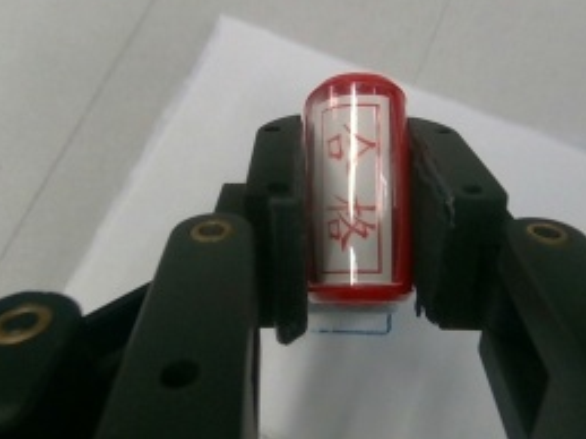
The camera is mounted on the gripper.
Q: What's the z-distance of the stamp located at (358, 191) from the camera? Use a full sentence.
A: Measured from the camera, the stamp located at (358, 191) is 99 millimetres away.
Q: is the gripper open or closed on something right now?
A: it's closed around a small red object, holding it between its two jaws.
Q: Of the point at (315, 23) and the point at (136, 302), which is a longer way from the camera? Use a full sentence.
A: Of the point at (315, 23) and the point at (136, 302), the more distant from the viewpoint is the point at (315, 23).
Q: distance between the point at (403, 123) and the stamp located at (358, 191)? Use a full sentence.
A: distance from the point at (403, 123) to the stamp located at (358, 191) is roughly 20 millimetres
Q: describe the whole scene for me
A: a black two-fingered gripper is holding a small red object with a clear, shiny cover and a white label with red chinese characters. below it is a white sheet of paper with a bit of blue printed outline on it. the paper lies on a light grey surface with faint lines.
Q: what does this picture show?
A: a black robot gripper holding a small red item with a chinese label above a sheet of white paper.
